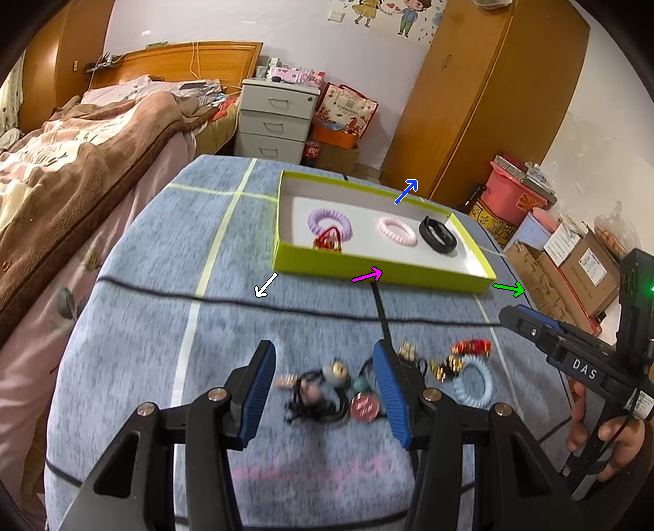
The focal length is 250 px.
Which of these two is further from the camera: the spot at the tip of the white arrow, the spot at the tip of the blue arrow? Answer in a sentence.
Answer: Checking the spot at the tip of the white arrow against the spot at the tip of the blue arrow, the farther from the camera turns out to be the spot at the tip of the blue arrow.
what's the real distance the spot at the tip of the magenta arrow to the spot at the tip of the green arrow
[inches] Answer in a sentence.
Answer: The direct distance between the spot at the tip of the magenta arrow and the spot at the tip of the green arrow works out to 12.2 inches.
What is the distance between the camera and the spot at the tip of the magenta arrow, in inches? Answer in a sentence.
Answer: The range from the camera to the spot at the tip of the magenta arrow is 9.1 inches.
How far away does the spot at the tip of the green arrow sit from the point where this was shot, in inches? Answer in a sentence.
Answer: The range from the camera to the spot at the tip of the green arrow is 13.2 inches.
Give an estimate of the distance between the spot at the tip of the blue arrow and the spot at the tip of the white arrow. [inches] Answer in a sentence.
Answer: distance from the spot at the tip of the blue arrow to the spot at the tip of the white arrow is roughly 50.0 inches
